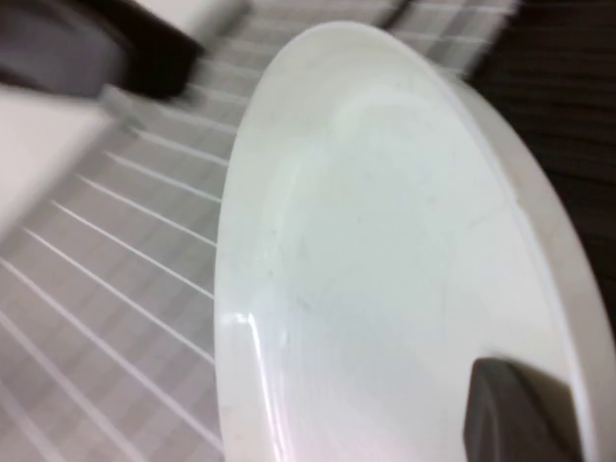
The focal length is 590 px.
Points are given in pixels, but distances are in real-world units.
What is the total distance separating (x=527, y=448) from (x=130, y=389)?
0.378 metres

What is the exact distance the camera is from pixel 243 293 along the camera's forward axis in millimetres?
240

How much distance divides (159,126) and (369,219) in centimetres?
47.6

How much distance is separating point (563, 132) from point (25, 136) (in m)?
0.527

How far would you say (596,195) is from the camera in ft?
1.161

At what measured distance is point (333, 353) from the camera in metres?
0.197

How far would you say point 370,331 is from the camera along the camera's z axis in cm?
17.7

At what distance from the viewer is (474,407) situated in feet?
0.364

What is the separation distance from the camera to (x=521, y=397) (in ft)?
0.320

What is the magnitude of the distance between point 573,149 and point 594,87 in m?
0.054

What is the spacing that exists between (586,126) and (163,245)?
0.328 metres

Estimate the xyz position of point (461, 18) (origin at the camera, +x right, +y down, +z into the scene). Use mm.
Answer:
(132, -183, 519)

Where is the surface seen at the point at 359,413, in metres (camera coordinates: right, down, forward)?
(0.016, 0.057, 0.184)

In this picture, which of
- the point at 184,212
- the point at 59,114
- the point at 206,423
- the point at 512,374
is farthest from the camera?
the point at 59,114

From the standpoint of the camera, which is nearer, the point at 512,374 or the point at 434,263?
the point at 512,374

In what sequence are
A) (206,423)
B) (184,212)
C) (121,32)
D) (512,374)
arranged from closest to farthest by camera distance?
1. (512,374)
2. (121,32)
3. (206,423)
4. (184,212)

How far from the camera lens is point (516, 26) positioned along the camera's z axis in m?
0.475

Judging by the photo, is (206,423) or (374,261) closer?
(374,261)

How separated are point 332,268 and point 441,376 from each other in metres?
0.057

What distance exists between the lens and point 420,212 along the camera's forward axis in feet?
0.486

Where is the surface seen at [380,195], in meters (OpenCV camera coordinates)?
(0.020, -0.010, 0.164)

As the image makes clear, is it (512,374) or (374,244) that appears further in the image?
(374,244)

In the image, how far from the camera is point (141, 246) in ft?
1.658
